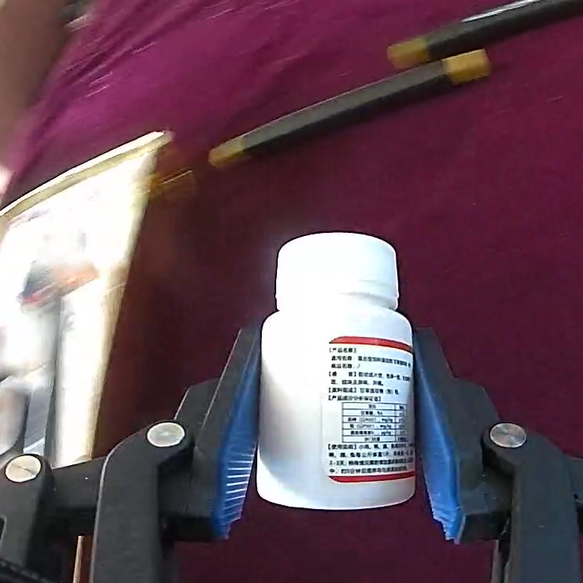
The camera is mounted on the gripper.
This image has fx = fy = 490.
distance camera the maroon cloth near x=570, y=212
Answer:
Depth: 0.176 meters.
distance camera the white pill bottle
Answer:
Depth: 0.095 meters.
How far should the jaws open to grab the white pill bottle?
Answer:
Around 0.032 meters across.
